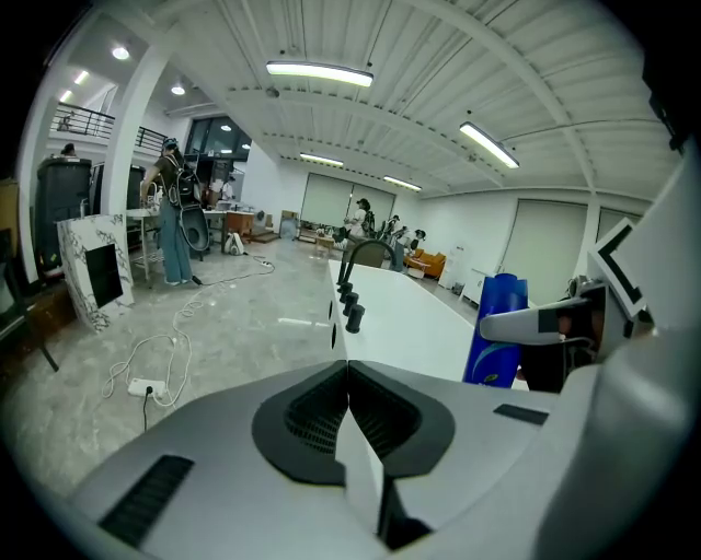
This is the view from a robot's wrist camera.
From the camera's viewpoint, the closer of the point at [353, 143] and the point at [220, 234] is the point at [220, 234].
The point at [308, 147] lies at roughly 3.7 metres from the camera.
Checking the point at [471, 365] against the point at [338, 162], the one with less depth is the point at [471, 365].
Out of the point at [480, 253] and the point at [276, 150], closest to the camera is the point at [480, 253].
